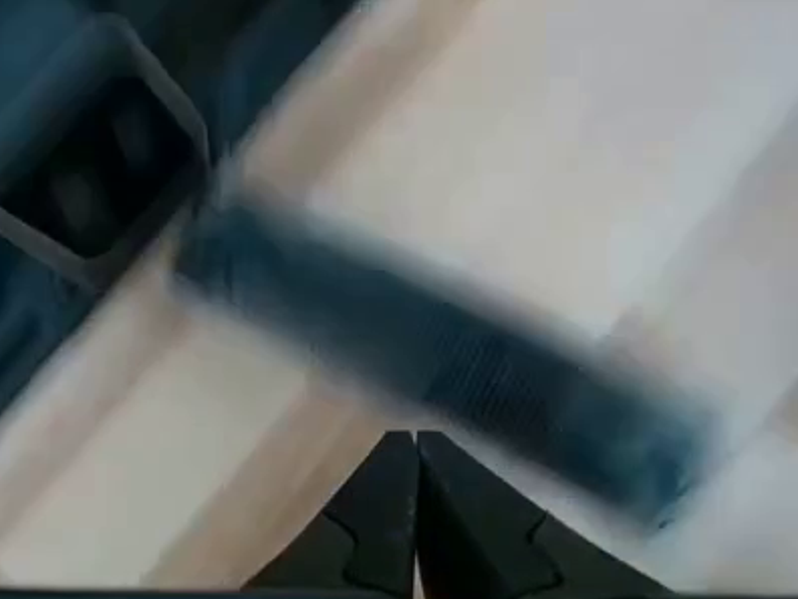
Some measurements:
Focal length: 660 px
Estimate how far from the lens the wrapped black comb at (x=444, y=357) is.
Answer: Approximately 15cm.
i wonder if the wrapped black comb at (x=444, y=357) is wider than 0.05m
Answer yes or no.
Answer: No.
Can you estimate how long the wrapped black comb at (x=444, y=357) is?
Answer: Approximately 13cm.
